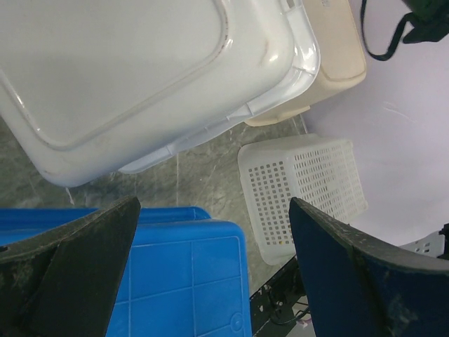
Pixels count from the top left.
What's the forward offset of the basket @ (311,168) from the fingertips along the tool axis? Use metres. roughly 0.286m
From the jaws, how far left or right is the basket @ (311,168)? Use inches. 6.8in to the right
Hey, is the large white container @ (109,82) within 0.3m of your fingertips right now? yes
